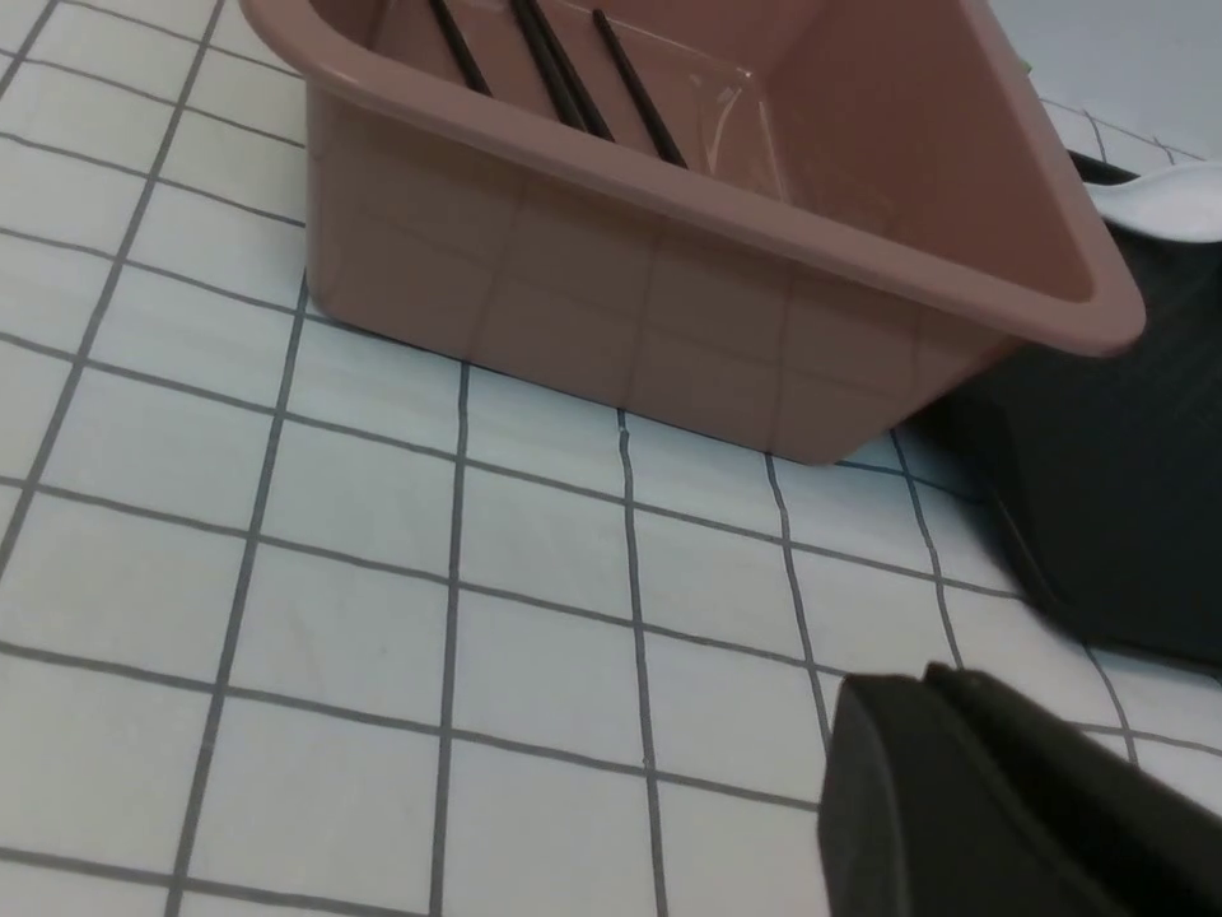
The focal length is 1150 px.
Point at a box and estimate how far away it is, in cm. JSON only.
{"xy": [671, 255], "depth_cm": 27.2}
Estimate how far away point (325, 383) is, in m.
0.298
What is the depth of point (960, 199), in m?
0.356
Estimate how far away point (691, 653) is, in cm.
28.1
